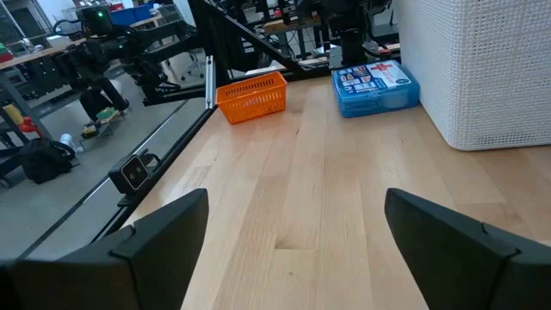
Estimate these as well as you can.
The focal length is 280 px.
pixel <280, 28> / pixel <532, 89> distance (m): 1.67
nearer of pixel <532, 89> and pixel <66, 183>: pixel <532, 89>
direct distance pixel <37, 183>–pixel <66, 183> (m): 0.40
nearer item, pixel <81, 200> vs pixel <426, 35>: pixel <426, 35>
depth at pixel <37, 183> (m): 2.55
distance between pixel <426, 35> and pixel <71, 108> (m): 3.77
